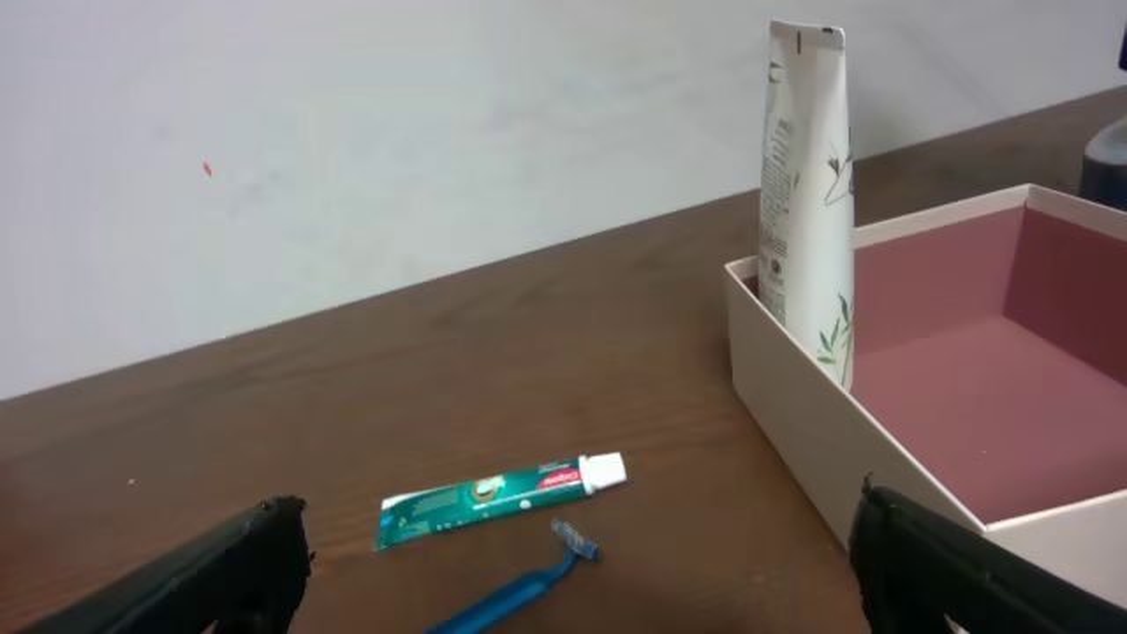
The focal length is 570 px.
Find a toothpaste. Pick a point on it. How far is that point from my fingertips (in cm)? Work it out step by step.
Where the fingertips would meet: at (562, 520), depth ≈ 9.5 cm
Toothpaste: at (502, 497), depth ≈ 31.5 cm
Forward = object depth − fingertip depth = 31.5 − 9.5 = 22.0 cm
Right of the fingertips ≈ -3.5 cm
Down from the fingertips ≈ 6.5 cm
Distance = √(forward² + right² + down²) = √(22.0² + (-3.5)² + 6.5²) = 23.2 cm
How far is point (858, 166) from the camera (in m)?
0.639
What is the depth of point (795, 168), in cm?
24.4
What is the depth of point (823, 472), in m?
0.260
